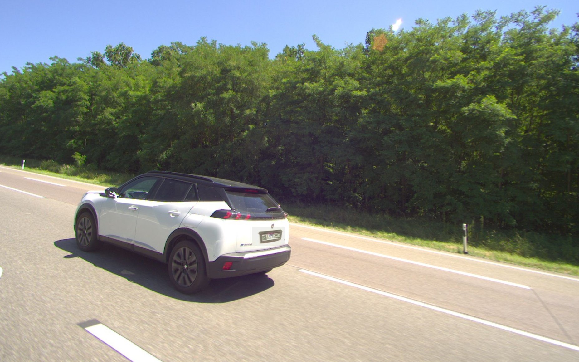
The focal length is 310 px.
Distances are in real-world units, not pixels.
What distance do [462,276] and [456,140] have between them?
13502 millimetres

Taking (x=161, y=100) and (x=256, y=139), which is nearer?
(x=256, y=139)

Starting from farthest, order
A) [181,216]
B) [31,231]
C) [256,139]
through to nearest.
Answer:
1. [256,139]
2. [31,231]
3. [181,216]

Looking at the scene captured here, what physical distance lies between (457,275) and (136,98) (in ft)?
131

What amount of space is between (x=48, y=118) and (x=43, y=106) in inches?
150

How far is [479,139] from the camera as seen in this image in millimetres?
16154

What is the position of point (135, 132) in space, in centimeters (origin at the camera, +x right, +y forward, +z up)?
(-1722, 3461, 516)

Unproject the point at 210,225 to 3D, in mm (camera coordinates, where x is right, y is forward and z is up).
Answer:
(-985, 3845, -535)

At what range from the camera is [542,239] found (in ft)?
48.5

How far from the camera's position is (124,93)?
34576 millimetres

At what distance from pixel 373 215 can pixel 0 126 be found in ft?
229

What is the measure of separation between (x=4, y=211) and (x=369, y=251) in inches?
406

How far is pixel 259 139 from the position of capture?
81.5 feet

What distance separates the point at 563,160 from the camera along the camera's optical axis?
1555cm

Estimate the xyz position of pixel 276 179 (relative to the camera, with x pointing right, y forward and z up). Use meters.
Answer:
(-1.12, 25.72, 0.07)

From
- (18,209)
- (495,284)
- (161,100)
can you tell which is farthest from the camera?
(161,100)

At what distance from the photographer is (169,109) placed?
3136 cm

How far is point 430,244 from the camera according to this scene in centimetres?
1375

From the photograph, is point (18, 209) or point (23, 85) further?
point (23, 85)

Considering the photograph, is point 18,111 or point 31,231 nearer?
point 31,231

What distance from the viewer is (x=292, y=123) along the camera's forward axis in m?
22.3

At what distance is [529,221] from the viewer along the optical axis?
18.1 meters

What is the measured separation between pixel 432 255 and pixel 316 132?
12.4 metres
